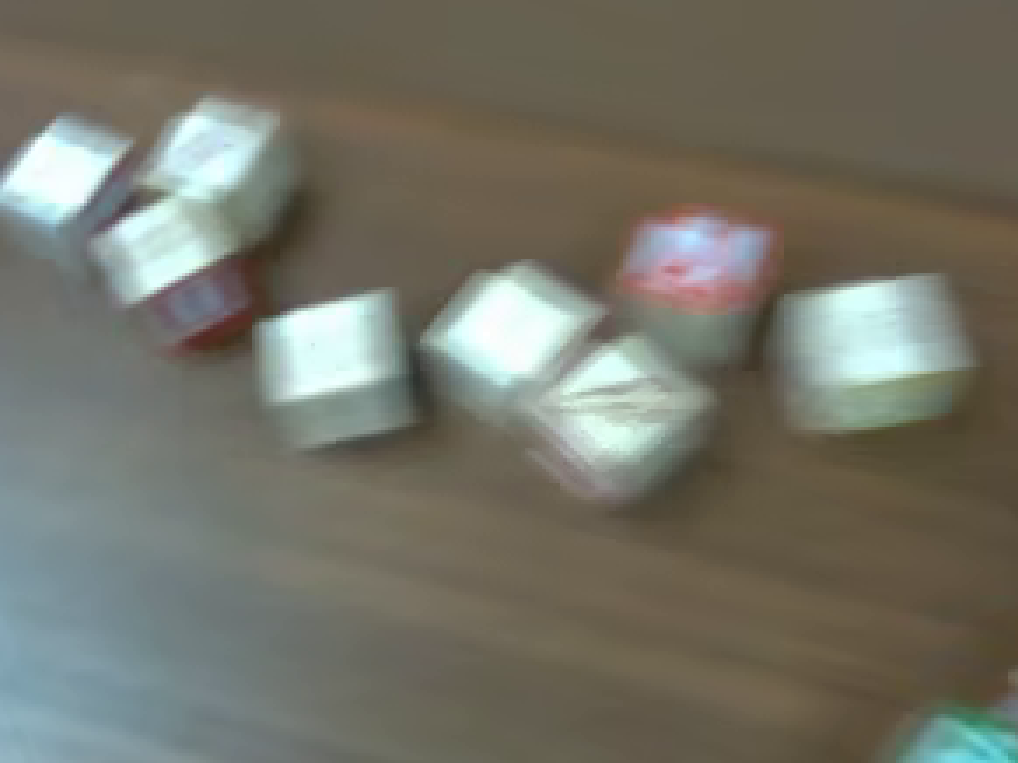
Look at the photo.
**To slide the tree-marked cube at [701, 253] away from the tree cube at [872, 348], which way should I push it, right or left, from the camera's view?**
left

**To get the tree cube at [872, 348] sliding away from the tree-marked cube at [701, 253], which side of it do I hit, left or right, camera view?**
left

